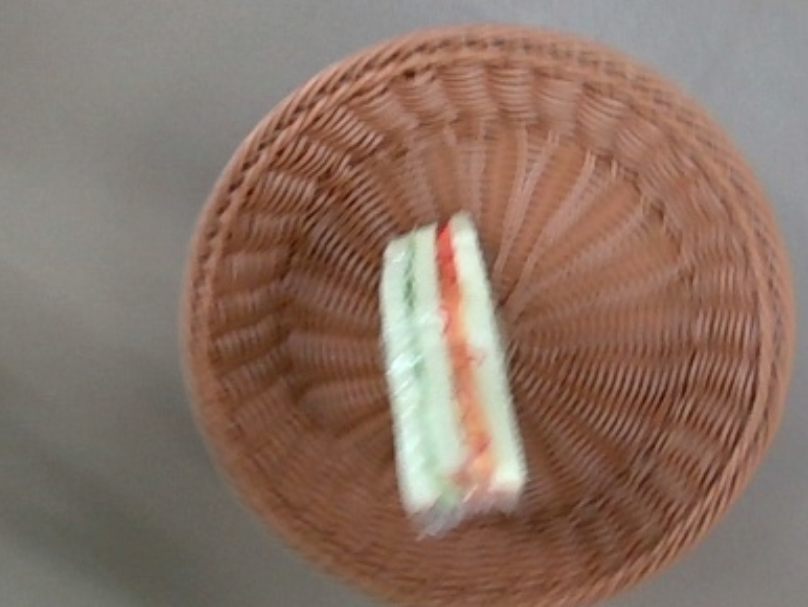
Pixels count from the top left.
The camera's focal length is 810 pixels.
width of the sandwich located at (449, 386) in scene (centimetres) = 5
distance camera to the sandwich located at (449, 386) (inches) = 14
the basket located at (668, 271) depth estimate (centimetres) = 41
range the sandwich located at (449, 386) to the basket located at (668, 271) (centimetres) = 14
